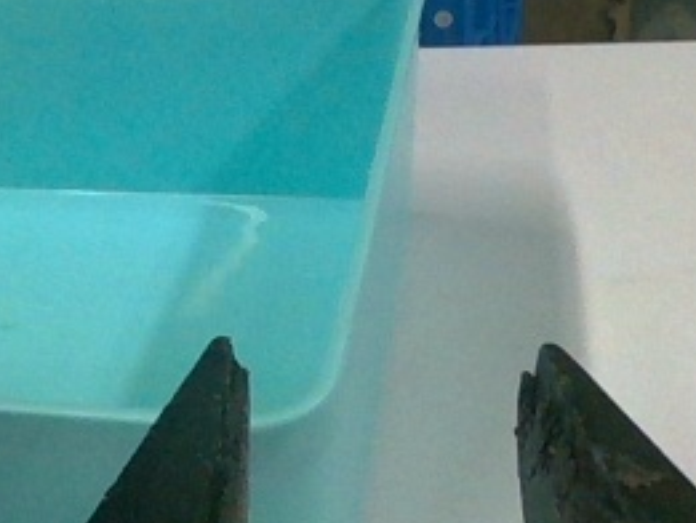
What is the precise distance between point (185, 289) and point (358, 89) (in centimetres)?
9.4

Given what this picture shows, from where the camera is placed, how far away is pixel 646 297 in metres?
0.37

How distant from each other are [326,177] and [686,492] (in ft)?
1.07

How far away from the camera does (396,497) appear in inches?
11.66

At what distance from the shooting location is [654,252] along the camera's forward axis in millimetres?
388

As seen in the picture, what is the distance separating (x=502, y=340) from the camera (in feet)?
1.15

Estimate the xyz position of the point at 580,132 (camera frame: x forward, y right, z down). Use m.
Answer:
(0.462, 0.098, -0.056)

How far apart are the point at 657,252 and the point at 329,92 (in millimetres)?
129

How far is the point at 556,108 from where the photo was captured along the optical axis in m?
0.49

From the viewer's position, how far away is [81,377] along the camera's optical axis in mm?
338

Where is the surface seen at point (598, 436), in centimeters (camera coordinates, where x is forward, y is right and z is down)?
(8.7, 1.9, 1.4)

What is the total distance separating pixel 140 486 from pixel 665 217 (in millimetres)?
352

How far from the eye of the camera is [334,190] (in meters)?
0.41

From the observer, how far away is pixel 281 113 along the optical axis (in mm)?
390

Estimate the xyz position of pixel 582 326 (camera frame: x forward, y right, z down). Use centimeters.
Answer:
(35.5, 7.5, 2.1)

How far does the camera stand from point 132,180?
1.370 ft
